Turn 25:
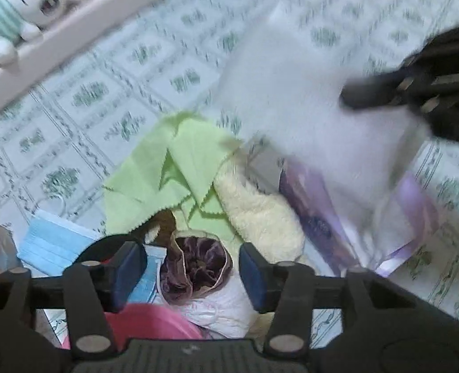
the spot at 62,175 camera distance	349 millimeters
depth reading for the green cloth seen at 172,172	311 millimeters
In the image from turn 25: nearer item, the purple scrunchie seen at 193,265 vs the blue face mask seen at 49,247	the purple scrunchie
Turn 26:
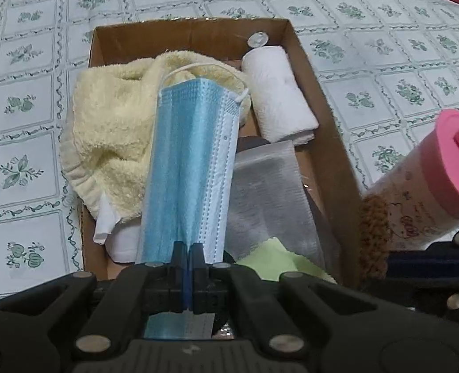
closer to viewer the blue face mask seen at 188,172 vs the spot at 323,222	the blue face mask seen at 188,172
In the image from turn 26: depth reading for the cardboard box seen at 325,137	298 millimeters
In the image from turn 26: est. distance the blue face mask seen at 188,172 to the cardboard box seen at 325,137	180 millimeters
